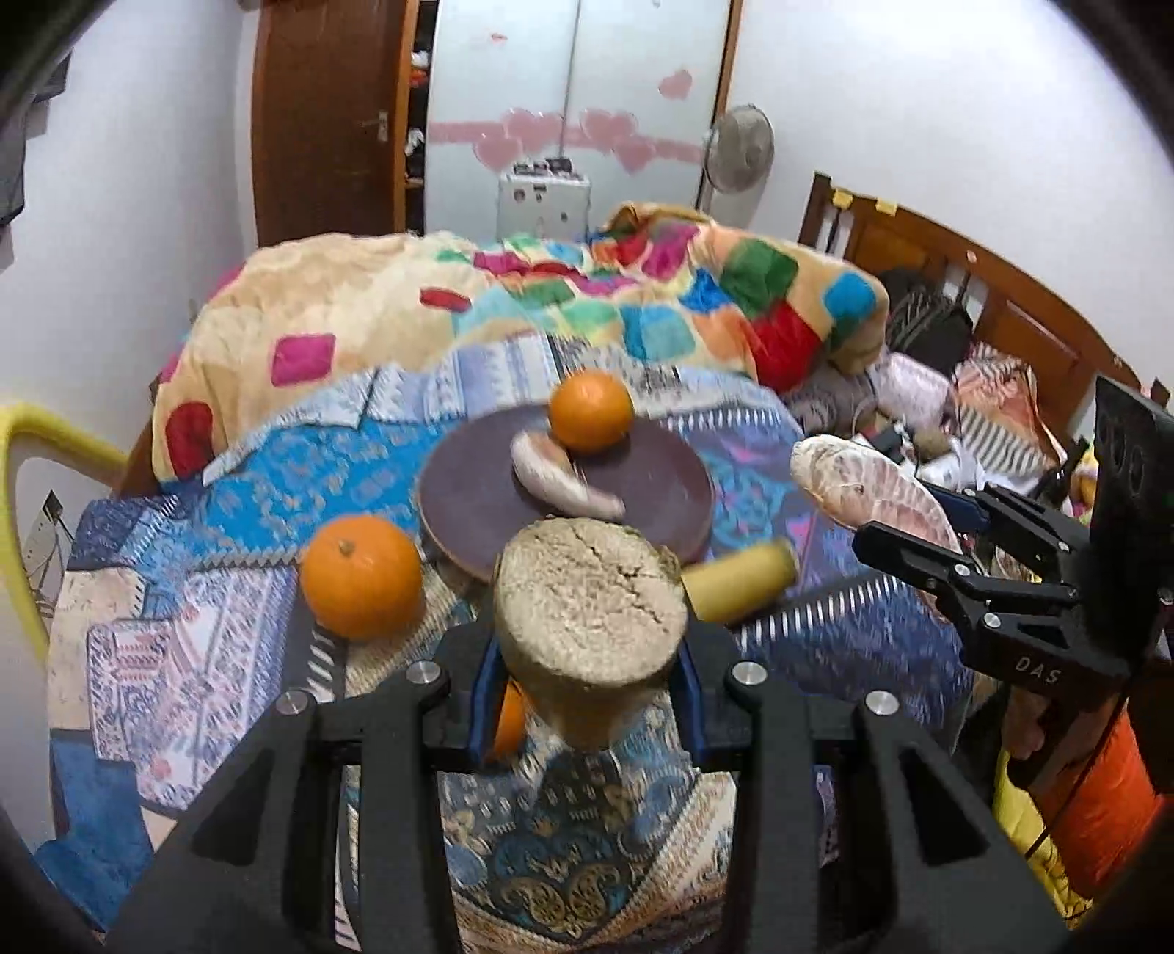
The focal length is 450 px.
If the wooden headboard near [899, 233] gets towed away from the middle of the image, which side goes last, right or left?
left
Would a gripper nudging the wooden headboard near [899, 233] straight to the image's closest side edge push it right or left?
right
